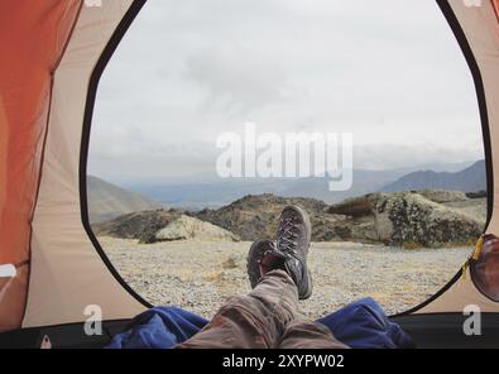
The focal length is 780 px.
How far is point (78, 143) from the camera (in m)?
2.319
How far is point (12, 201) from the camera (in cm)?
216.0
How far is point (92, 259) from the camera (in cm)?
232.3
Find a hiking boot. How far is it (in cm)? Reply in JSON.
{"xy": [293, 248], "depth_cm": 242.1}
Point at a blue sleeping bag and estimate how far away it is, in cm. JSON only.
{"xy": [342, 326], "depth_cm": 209.5}
